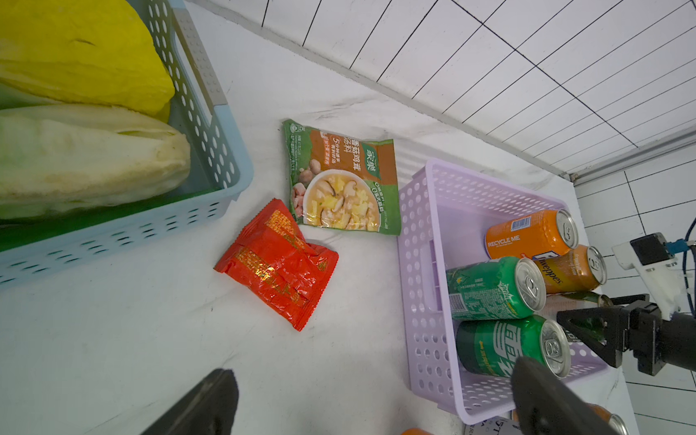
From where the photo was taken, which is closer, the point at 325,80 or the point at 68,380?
the point at 68,380

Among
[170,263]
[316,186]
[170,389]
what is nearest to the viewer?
[170,389]

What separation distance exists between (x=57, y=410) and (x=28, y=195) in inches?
5.37

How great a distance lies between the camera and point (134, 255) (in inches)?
9.09

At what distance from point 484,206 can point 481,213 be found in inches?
1.18

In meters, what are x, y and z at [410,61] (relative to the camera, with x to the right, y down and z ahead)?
(0.098, -0.223, 0.424)

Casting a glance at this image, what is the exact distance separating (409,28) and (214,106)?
29.8 cm

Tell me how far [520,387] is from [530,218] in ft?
1.244

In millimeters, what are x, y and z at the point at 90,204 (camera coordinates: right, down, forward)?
(-165, -8, 184)

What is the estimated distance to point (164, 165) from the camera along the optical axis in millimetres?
195

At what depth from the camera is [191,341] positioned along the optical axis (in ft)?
0.764

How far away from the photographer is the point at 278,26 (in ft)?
1.222

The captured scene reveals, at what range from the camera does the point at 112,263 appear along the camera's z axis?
22.3 centimetres

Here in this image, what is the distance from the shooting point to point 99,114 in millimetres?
188

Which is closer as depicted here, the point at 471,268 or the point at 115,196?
the point at 115,196

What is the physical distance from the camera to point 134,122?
0.198 m

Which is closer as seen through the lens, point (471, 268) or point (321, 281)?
point (321, 281)

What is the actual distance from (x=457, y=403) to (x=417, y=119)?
0.380 meters

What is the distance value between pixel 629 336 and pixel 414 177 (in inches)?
11.47

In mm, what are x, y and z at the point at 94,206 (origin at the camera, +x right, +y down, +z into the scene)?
(-166, -7, 187)

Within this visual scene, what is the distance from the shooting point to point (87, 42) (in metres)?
0.174

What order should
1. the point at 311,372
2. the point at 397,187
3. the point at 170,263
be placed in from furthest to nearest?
the point at 397,187 → the point at 311,372 → the point at 170,263

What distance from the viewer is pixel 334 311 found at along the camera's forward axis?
11.81 inches
